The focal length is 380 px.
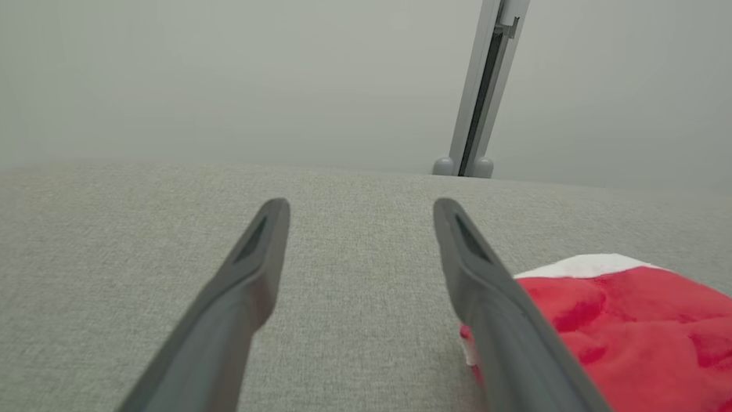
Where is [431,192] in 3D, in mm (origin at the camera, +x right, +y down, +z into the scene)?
(67, -15, 385)

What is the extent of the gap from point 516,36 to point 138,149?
28.92 inches

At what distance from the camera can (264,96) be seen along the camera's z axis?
699 millimetres

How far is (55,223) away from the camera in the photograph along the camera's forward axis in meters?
0.29

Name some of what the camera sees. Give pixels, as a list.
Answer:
- garment [695,359]

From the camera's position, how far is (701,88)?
71.8 centimetres

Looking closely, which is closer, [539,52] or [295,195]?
[295,195]

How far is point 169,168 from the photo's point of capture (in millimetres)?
398

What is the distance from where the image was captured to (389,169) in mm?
787

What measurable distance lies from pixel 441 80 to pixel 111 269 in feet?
1.99

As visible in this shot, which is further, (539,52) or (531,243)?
(539,52)

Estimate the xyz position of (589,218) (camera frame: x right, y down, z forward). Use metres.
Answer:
(0.223, 0.012, 0.369)

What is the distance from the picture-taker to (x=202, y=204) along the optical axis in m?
0.33

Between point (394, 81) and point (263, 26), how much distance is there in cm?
24.2

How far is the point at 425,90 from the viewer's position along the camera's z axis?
70.3 centimetres

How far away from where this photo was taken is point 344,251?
28.9cm

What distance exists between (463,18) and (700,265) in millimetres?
510

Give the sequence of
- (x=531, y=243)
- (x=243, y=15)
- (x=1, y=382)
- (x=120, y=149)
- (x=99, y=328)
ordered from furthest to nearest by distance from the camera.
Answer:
(x=120, y=149) → (x=243, y=15) → (x=531, y=243) → (x=99, y=328) → (x=1, y=382)
